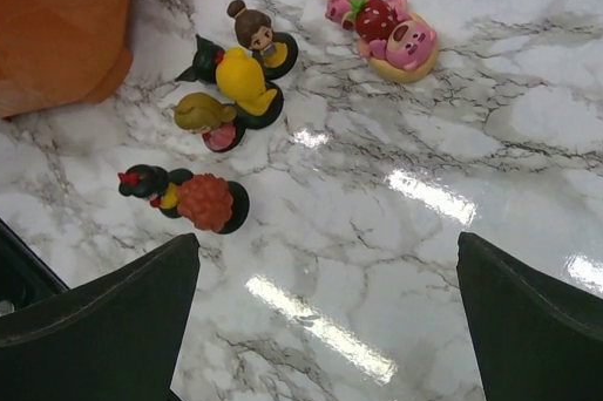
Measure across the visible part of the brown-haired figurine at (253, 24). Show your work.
Actual span: about 7.2 cm
Endpoints: (234, 0), (289, 69)
Span in the image = sqrt((289 - 234)^2 + (69 - 0)^2) = 88 px
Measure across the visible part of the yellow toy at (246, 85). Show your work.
Actual span: about 7.0 cm
Endpoints: (224, 54), (272, 121)
Span in the image = sqrt((272 - 224)^2 + (121 - 54)^2) = 82 px
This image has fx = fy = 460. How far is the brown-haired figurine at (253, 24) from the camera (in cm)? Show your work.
Depth = focal length * actual span / span in the image = 460 * 7.2 / 88 = 37.6 cm
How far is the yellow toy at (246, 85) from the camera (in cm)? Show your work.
Depth = focal length * actual span / span in the image = 460 * 7.0 / 82 = 39.3 cm
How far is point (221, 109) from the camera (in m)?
0.383
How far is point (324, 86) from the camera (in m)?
0.393
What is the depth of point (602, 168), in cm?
30.4
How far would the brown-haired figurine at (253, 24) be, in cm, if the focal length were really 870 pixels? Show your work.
Depth = focal length * actual span / span in the image = 870 * 7.2 / 88 = 71.2 cm
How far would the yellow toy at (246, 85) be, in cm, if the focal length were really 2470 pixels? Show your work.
Depth = focal length * actual span / span in the image = 2470 * 7.0 / 82 = 210.9 cm
